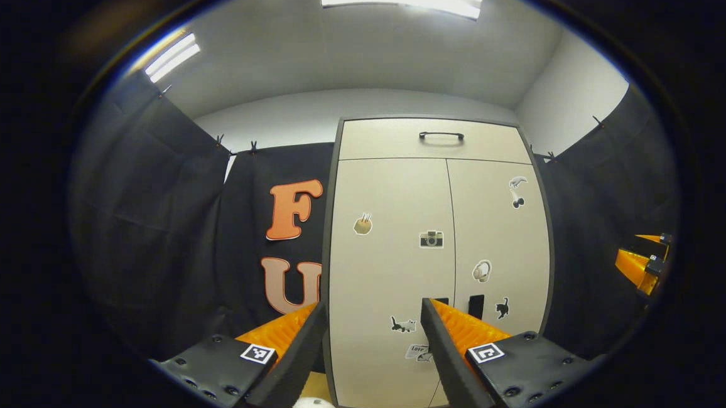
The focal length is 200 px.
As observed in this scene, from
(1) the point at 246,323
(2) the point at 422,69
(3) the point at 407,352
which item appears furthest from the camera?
(2) the point at 422,69

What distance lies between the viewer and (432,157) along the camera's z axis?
1.502 ft

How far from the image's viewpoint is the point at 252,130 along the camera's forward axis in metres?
1.93

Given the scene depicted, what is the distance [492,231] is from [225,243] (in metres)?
1.06

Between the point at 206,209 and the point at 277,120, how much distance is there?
1.59 m

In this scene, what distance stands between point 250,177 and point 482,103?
2.57 meters

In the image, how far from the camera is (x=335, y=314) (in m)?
0.36

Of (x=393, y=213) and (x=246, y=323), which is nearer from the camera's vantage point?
(x=393, y=213)

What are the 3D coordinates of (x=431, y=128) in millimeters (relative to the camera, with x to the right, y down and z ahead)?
(186, -236, 493)

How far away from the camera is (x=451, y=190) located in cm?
41.5

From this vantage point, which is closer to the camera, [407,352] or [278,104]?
[407,352]

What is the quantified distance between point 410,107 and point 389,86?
17.43 inches

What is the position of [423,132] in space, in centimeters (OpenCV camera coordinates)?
(15.7, -21.5, 48.2)

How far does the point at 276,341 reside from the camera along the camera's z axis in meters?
0.08

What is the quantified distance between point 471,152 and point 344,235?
0.39 m

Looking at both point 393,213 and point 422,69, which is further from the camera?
point 422,69

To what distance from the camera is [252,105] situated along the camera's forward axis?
2.04m

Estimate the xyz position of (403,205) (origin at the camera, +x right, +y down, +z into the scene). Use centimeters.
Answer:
(8.7, 0.4, 42.4)

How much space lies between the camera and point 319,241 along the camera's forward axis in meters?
0.86

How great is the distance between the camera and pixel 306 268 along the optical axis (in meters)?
0.82

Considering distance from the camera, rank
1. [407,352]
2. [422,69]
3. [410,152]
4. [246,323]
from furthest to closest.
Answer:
[422,69]
[246,323]
[410,152]
[407,352]

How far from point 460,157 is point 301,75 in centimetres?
228.0

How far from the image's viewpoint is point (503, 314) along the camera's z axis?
28.2 cm
